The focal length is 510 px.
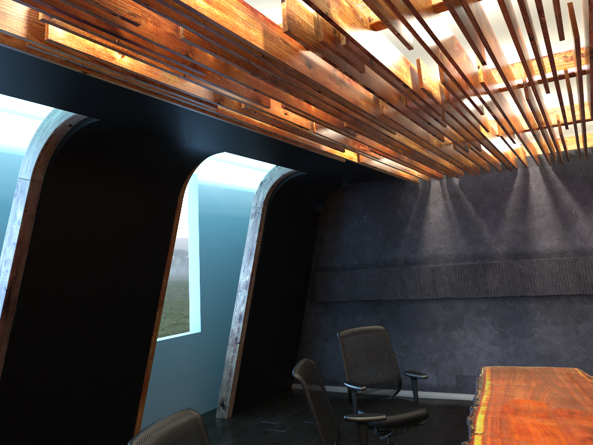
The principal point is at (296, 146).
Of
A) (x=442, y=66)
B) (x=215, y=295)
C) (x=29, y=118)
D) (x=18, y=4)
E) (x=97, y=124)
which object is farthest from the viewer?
(x=215, y=295)

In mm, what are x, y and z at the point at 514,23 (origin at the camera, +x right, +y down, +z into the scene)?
(1098, -618, 2558)

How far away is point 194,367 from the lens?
686cm

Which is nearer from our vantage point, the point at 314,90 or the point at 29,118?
the point at 314,90

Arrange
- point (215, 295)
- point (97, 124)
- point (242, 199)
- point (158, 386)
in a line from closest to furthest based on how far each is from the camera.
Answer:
point (97, 124) → point (158, 386) → point (215, 295) → point (242, 199)

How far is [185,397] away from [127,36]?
5.77 m

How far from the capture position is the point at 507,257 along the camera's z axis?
6.73 metres

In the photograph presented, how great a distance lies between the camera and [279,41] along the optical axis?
2.71 m

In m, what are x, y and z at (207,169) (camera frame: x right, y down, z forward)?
(-1.38, 0.36, 7.81)

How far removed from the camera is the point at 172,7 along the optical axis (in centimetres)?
209

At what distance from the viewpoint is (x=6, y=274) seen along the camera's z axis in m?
3.97

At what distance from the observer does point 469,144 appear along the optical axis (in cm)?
519

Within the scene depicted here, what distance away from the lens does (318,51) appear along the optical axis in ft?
8.54

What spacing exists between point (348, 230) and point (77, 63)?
19.5ft

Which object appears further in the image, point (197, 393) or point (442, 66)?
point (197, 393)

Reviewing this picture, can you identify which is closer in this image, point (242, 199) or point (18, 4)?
point (18, 4)

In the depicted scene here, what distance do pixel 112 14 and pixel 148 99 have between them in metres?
1.46

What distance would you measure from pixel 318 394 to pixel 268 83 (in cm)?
206

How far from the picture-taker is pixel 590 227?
20.7 ft

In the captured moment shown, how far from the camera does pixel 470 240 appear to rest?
23.0ft

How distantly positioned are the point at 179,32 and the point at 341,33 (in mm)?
808

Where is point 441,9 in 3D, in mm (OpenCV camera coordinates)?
(749, -705, 2621)

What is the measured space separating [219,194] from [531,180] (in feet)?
14.8
